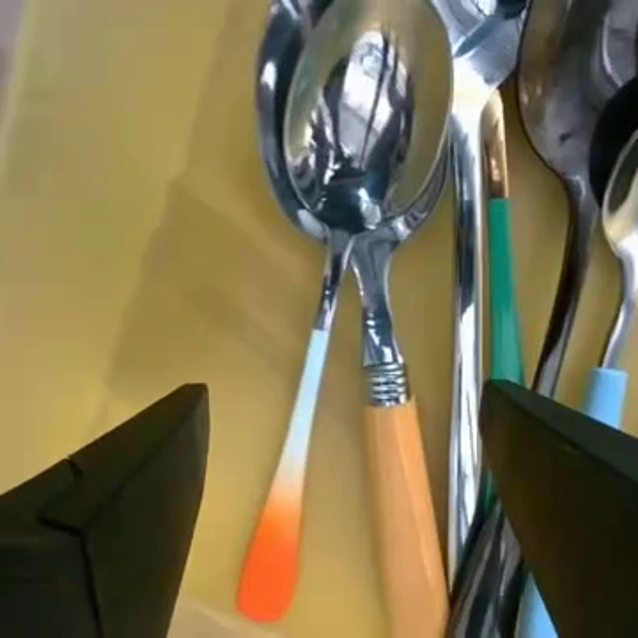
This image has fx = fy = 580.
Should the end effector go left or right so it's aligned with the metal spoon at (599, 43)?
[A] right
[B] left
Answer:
A
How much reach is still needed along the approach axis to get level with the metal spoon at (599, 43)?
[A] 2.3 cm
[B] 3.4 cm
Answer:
B
